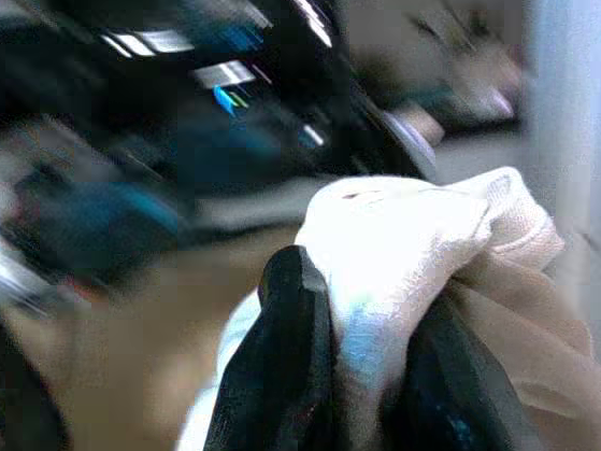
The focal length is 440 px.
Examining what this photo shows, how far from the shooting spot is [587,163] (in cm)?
27.3

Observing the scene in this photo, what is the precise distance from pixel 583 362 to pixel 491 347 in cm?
2.2

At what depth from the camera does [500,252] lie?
3.54 inches

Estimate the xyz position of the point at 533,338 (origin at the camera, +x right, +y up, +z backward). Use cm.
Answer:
(4.6, -2.2, -8.4)

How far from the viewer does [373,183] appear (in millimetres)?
112

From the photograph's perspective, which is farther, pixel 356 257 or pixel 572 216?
pixel 572 216

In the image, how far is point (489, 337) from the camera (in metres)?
0.080

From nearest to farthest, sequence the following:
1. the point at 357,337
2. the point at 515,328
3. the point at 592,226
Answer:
the point at 357,337, the point at 515,328, the point at 592,226

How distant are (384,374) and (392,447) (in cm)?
1.1

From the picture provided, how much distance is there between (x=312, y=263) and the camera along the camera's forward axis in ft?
0.278

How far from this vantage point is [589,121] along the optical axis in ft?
0.869

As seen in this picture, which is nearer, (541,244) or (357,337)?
(357,337)

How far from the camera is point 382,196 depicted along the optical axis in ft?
0.313

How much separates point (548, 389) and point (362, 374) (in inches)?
1.74

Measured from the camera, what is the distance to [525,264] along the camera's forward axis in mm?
92

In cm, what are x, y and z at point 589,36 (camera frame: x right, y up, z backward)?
(17.3, 11.3, -25.3)

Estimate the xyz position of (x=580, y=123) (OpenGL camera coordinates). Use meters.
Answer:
(0.181, 0.066, -0.273)

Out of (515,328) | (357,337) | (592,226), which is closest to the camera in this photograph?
(357,337)

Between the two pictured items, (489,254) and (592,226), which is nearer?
(489,254)

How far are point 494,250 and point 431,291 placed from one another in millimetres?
30

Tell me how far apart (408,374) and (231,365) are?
0.083 ft

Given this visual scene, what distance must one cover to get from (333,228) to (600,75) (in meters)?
0.251

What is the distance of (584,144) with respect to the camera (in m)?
0.274
